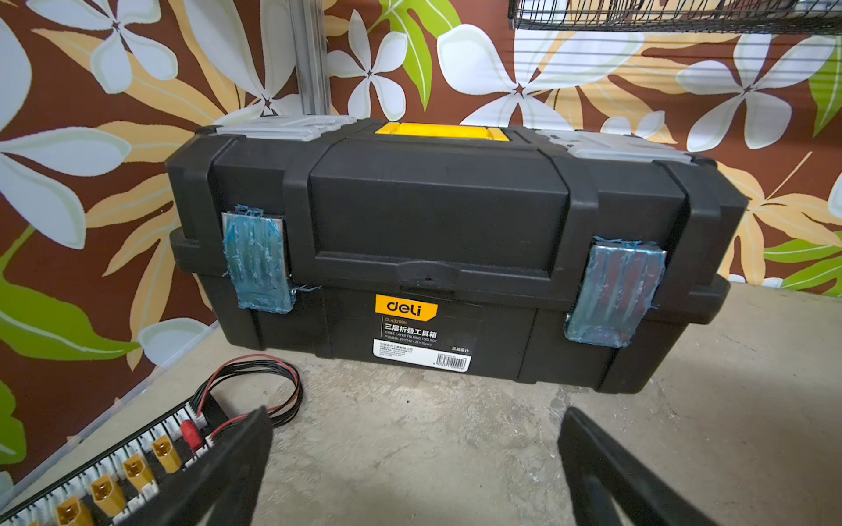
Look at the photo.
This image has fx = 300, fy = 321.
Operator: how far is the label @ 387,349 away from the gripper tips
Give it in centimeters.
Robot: Something like 16.6 cm.
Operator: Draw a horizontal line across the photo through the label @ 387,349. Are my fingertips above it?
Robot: No.
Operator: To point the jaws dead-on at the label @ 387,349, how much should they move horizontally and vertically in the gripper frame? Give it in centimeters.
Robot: It's 2.7 cm to the left and 9.5 cm down.
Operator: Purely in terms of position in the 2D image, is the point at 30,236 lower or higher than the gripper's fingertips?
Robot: The point at 30,236 is higher in the 2D image.
